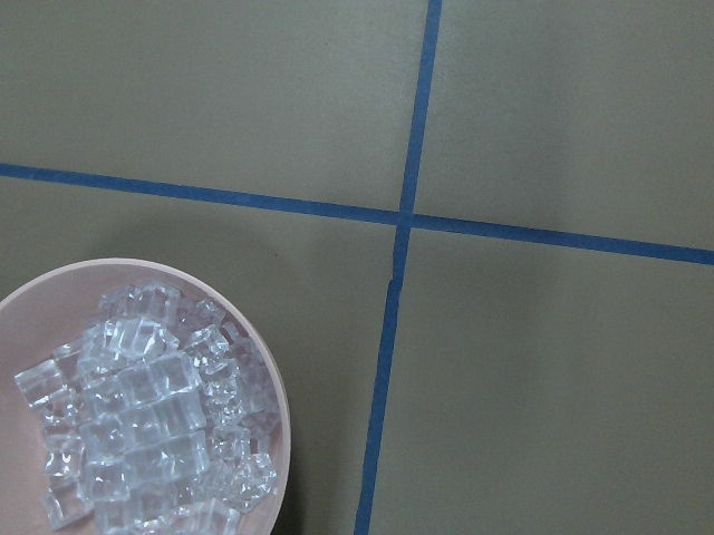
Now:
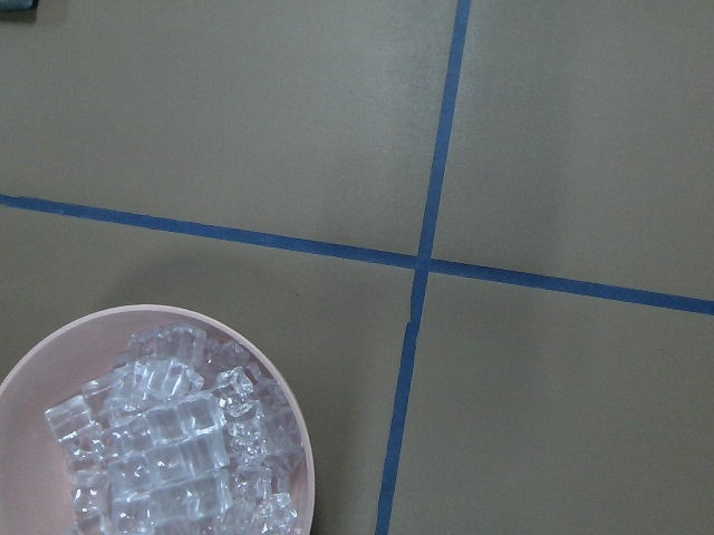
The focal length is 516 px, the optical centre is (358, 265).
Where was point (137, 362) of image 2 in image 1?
[108, 322]
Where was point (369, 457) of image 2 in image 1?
[353, 418]
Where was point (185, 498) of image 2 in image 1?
[161, 461]
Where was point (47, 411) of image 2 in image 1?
[17, 376]
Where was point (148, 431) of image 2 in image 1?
[122, 394]
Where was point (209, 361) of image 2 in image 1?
[182, 320]
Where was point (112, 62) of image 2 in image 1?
[79, 21]
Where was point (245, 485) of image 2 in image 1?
[223, 445]
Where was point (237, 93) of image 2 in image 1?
[209, 48]
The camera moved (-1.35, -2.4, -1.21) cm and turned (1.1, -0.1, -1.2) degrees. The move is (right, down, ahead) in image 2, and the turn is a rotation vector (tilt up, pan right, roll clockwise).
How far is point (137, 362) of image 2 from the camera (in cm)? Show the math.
Same point in image 1: (108, 322)
Lens distortion: small
Corrected for the turn = (108, 322) rotated by (-1.1, 0.1, 1.2) degrees = (107, 327)
Shift in y = 327 - 362 = -35 px
Pixels from centre = 327 - 265 = 62 px
Depth = (focal length * move down - pixels from centre * move ahead) / shift = (516 * (-2.4) - 62 * (-1.21)) / (-35) = (-1238.4 - (-75.02)) / (-35) = -1163.38 / (-35) = 33.2 cm
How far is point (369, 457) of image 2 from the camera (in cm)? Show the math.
Same point in image 1: (353, 418)
Lens distortion: small
Corrected for the turn = (353, 418) rotated by (-1.1, 0.1, 1.2) degrees = (351, 429)
Shift in y = 429 - 457 = -28 px
Pixels from centre = 429 - 265 = 164 px
Depth = (focal length * move down - pixels from centre * move ahead) / shift = (516 * (-2.4) - 164 * (-1.21)) / (-28) = (-1238.4 - (-198.44)) / (-28) = -1039.96 / (-28) = 37.1 cm
